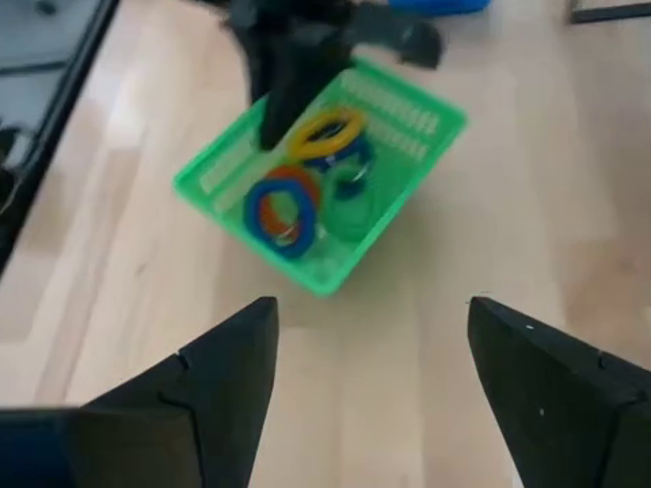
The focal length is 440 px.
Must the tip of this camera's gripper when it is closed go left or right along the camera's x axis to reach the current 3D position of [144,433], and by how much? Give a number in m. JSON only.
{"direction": "left", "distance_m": 0.032}

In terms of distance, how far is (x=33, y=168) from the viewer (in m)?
0.41

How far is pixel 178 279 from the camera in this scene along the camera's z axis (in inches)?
13.00

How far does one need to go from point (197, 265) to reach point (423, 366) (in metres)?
0.18

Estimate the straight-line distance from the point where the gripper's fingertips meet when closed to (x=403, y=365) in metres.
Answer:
0.18

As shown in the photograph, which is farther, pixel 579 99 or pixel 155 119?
pixel 155 119

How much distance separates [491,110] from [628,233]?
142mm

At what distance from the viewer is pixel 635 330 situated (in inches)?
10.19

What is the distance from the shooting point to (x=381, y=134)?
0.982ft

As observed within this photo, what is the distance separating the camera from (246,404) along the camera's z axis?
0.08 m

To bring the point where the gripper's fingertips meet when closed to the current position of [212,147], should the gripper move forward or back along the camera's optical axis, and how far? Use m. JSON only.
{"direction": "forward", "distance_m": 0.148}

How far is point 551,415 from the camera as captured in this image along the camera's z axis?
0.07 m

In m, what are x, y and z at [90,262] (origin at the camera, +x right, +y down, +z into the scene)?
(-0.186, 0.014, 0.352)

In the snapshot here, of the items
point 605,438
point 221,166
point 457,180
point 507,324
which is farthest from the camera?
point 457,180

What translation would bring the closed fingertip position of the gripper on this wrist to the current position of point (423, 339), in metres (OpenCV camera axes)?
(0.049, 0.043, 0.169)

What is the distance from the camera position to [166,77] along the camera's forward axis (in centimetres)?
44.8

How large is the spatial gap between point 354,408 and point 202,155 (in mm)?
175

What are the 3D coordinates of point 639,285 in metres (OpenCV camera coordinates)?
(0.199, 0.026, 0.271)

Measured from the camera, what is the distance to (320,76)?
273 millimetres

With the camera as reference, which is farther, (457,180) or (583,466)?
(457,180)

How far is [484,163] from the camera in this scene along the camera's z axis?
334 mm

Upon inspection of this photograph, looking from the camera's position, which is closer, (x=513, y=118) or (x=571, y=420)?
(x=571, y=420)

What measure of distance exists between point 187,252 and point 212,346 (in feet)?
0.91

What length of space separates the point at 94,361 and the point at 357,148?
234mm

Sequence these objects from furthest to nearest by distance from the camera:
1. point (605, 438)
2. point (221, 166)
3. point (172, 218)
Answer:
point (172, 218), point (221, 166), point (605, 438)

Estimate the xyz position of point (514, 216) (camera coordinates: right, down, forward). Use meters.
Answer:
(0.135, -0.020, 0.309)

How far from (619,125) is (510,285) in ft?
0.54
